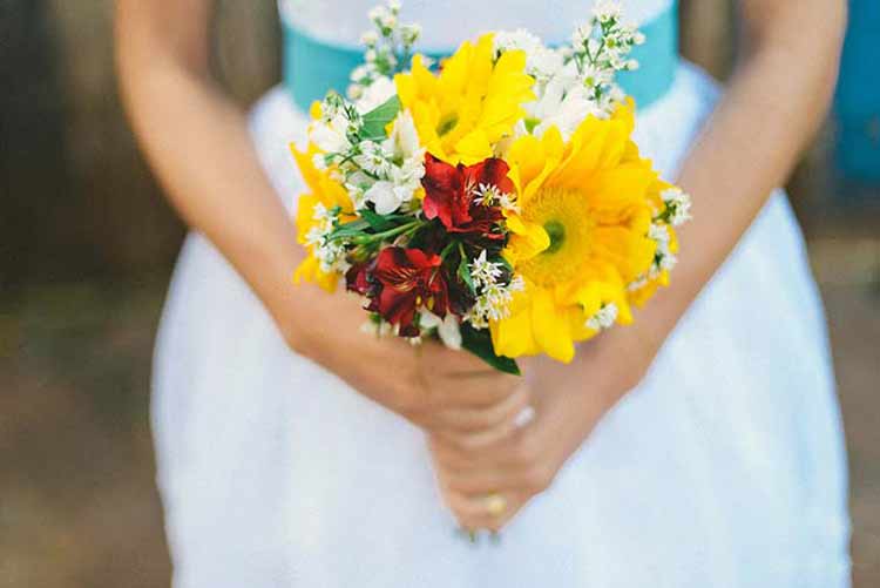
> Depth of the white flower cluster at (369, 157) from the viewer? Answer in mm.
Its depth is about 721 millimeters.
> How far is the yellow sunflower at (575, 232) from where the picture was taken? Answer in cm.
About 74.9 centimeters.
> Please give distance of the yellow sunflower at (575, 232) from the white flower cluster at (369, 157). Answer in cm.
About 10.6 centimeters apart.
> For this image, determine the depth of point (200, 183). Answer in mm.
Maybe 924 millimeters.
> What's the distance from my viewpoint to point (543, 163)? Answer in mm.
Its depth is about 716 millimeters.
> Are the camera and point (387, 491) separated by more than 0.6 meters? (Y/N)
Y.
